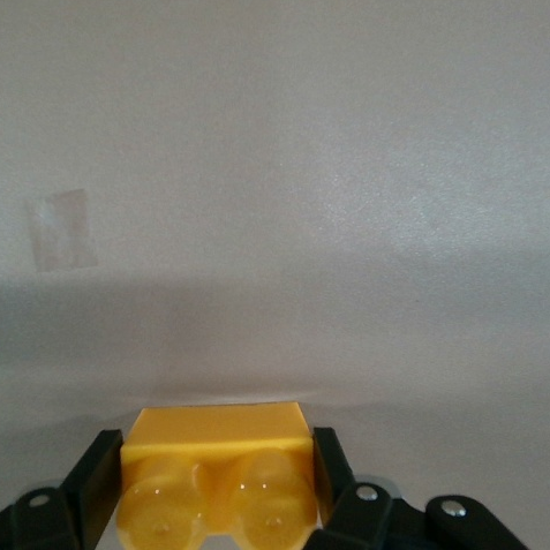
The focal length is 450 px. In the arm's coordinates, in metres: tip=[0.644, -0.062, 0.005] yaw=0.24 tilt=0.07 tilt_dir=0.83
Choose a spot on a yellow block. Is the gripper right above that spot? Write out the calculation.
Yellow block: pixel (217, 481)
Spot straight below the gripper: (218, 447)
Error right in the picture ~ 0.000 m
Error up in the picture ~ -0.002 m
Picture right, in the arm's axes = (cos(yaw), sin(yaw)) = (cos(0.24), sin(0.24)) = (0.971, 0.238)
Picture up, in the arm's axes = (-sin(yaw), cos(yaw)) = (-0.238, 0.971)
Move = error right * picture right + error up * picture up = 0.000 * (0.971, 0.238) + (-0.002) * (-0.238, 0.971) = (0.000, -0.002) m
Goal = tip + move = (0.644, -0.062) + (0.000, -0.002) = (0.644, -0.064) m
Length of the move = sqrt(0.000**2 + (-0.002)**2) = 0.002 m
Lined up (within 0.02 m)? 0.002 < 0.02, so yes
